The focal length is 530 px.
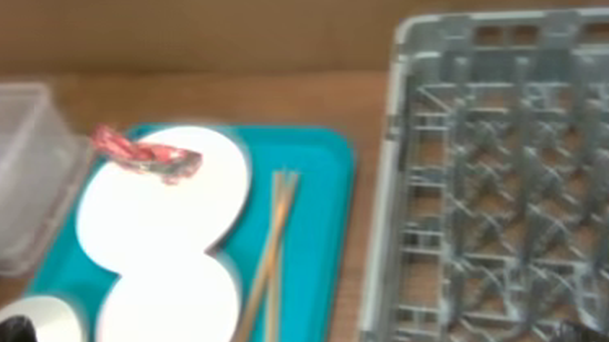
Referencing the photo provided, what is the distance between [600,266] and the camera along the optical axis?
0.42m

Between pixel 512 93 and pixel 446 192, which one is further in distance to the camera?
pixel 512 93

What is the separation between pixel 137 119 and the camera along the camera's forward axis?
2.196 ft

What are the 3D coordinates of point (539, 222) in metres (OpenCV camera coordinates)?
(0.176, 0.038, 0.401)

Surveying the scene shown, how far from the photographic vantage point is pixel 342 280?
475 millimetres

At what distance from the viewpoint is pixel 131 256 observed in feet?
1.75

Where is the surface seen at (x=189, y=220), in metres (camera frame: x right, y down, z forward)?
(-0.119, 0.051, 0.548)

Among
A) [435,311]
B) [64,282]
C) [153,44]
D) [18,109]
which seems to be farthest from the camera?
[153,44]

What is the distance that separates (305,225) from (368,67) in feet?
0.75

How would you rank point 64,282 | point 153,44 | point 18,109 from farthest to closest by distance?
point 153,44 → point 18,109 → point 64,282

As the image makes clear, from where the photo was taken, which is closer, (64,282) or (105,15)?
(64,282)

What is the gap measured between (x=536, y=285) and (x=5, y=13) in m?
0.72

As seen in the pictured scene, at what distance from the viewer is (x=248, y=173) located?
553 millimetres

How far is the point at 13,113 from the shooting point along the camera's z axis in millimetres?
625

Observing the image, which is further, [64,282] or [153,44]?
[153,44]

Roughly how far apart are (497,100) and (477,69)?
0.124ft

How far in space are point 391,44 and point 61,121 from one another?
0.39m

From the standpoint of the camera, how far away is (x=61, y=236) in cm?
56.3

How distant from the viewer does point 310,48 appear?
63.1cm

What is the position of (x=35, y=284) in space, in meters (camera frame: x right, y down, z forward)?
(-0.273, 0.115, 0.530)

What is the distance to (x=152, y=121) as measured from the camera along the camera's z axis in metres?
0.66

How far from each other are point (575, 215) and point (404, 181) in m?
0.14

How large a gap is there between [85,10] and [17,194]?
0.860ft
